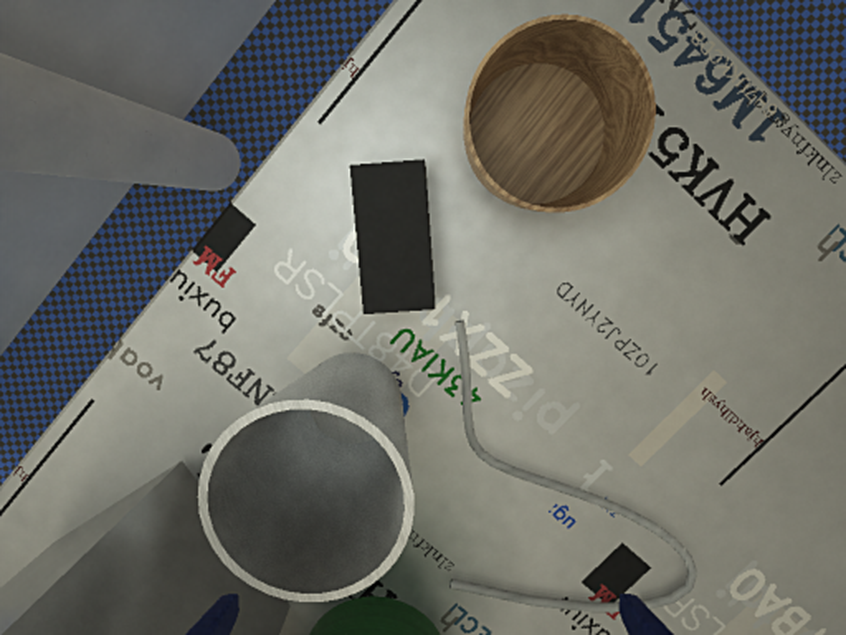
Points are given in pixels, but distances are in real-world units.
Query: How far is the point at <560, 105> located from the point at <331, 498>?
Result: 19.6 cm
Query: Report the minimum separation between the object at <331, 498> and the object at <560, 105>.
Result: 8.7 cm
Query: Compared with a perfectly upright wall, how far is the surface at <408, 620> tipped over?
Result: 8 degrees
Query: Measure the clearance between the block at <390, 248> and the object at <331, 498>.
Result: 2.1 cm
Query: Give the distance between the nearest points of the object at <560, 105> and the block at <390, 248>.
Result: 1.7 cm
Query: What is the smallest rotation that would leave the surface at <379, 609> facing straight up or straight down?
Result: 82 degrees
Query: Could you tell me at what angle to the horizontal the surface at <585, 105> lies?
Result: 0 degrees
